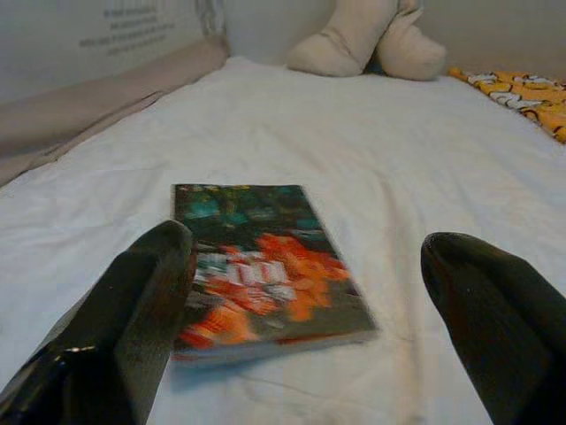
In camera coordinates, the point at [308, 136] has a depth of 60.1 centimetres.
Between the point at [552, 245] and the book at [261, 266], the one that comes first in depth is the book at [261, 266].
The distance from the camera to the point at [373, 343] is 25.5 centimetres.
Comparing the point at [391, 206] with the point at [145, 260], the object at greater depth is the point at [391, 206].
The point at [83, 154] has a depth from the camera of 49.4 centimetres.
